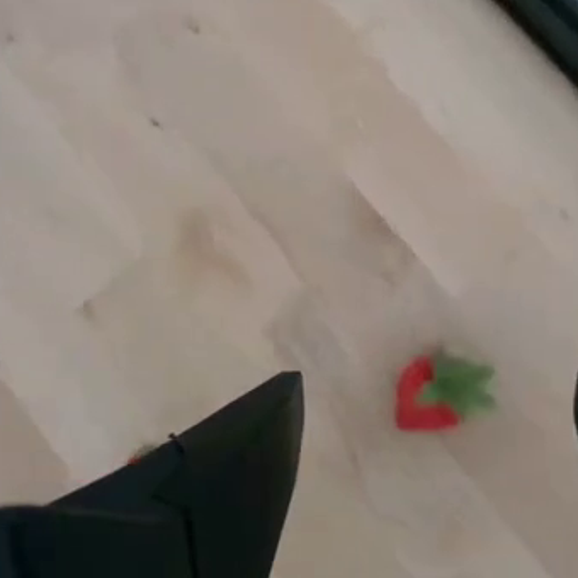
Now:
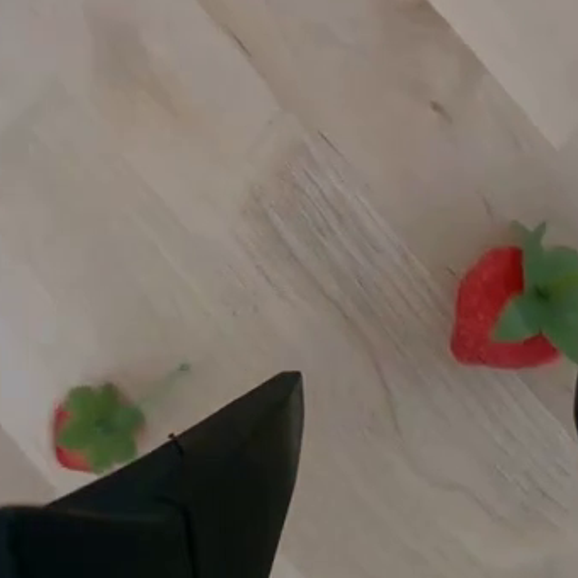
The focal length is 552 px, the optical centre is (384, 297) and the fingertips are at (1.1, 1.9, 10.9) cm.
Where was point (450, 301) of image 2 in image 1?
[392, 391]
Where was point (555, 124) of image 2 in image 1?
[452, 286]
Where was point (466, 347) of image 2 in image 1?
[403, 417]
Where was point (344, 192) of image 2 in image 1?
[329, 325]
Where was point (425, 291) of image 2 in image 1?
[377, 385]
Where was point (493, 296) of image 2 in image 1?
[416, 383]
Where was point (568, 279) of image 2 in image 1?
[459, 373]
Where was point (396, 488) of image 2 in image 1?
[358, 523]
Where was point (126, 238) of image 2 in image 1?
[186, 350]
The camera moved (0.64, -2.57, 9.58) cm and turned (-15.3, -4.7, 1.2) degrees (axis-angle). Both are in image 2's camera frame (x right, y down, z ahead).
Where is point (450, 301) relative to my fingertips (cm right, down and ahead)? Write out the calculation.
Match in image 1: (392, 391)
Lens distortion: small
With the camera's turn undone = (392, 391) rotated by (15.3, 4.7, -1.2) degrees = (438, 242)
Disparity in y = 242 - 301 = -59 px
Pixels from centre = 242 - 297 = -55 px
Depth = (focal length * move down - pixels from centre * move ahead) / disparity = (552 * (-2.57) - (-55) * 9.58) / (-59) = (-1418.64 - (-526.9)) / (-59) = -891.74 / (-59) = 15.1 cm
Right of the camera = (x - centre x) * depth / focal length = (450 - 384) * 15.1 / 552 = 1.8 cm
Down from the camera = (y - centre y) * depth / focal length = (301 - 297) * 15.1 / 552 = 0.1 cm
Offset = (right, down, depth) - fingertips = (1.8, 0.1, 15.1) - (1.1, 1.9, 10.9) = (0.7, -1.8, 4.2) cm
Between the fingers? no
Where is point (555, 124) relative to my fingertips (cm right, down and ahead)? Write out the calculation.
Match in image 1: (452, 286)
Lens distortion: small
With the camera's turn undone = (452, 286) rotated by (15.3, 4.7, -1.2) degrees = (501, 131)
Disparity in x = 501 - 555 = -54 px
Pixels from centre = 501 - 384 = 117 px
Depth = (focal length * move right - pixels from centre * move ahead) / disparity = (552 * 0.64 - 117 * 9.58) / (-54) = (353.28 - 1120.86) / (-54) = -767.58 / (-54) = 14.2 cm
Right of the camera = (x - centre x) * depth / focal length = (555 - 384) * 14.2 / 552 = 4.4 cm
Down from the camera = (y - centre y) * depth / focal length = (124 - 297) * 14.2 / 552 = -4.5 cm
Offset = (right, down, depth) - fingertips = (4.4, -4.5, 14.2) - (1.1, 1.9, 10.9) = (3.3, -6.4, 3.3) cm
Between the fingers? no
